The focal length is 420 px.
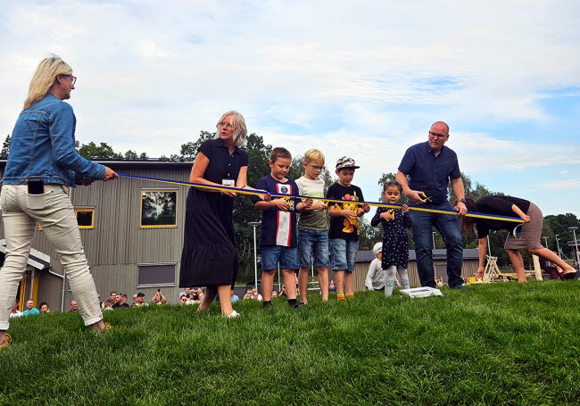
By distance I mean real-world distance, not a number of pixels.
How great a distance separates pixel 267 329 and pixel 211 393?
102 centimetres

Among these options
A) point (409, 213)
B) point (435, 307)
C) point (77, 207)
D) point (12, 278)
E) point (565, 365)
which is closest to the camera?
point (565, 365)

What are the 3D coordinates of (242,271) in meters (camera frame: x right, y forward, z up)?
(-6.72, 59.31, -9.67)

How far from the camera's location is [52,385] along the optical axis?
99.0 inches

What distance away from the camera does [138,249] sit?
71.8 feet

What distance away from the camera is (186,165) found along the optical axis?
2170 cm

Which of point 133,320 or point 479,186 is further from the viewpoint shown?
point 479,186

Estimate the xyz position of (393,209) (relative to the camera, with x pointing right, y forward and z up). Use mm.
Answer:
(1645, 6668, -99)

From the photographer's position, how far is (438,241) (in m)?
59.8

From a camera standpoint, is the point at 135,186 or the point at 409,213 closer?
the point at 409,213

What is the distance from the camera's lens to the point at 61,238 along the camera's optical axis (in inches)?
141

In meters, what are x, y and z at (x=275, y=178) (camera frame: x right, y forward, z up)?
(-0.19, 5.54, 0.32)

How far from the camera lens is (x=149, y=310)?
548 centimetres

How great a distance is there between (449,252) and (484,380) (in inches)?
159

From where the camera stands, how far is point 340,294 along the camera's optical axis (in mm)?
6176

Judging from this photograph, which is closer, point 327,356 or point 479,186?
point 327,356

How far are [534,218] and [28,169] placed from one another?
7139 mm

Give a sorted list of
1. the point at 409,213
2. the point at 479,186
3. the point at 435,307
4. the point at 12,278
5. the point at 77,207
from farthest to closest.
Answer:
the point at 479,186
the point at 77,207
the point at 409,213
the point at 435,307
the point at 12,278

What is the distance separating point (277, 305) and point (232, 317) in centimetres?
118

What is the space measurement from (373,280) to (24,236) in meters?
8.82

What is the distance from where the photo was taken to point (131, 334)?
3.33 meters

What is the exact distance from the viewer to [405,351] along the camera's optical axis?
108 inches

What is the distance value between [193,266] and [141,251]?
62.3 feet
